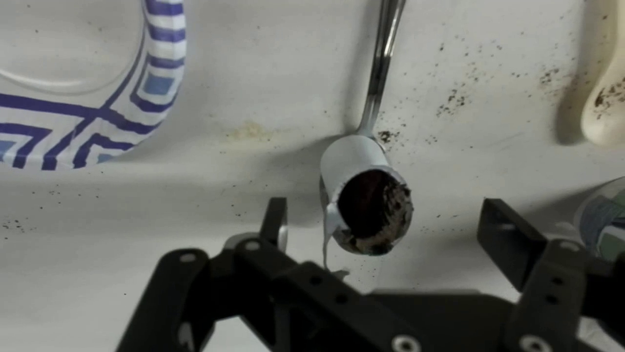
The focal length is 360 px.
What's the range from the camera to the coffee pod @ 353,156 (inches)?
7.1 in

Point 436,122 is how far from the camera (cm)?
19.8 cm

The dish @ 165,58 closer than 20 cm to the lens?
yes

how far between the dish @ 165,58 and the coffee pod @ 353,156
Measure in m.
0.094 m

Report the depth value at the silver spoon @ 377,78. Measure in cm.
17.9 cm

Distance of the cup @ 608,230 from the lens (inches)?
8.5 in

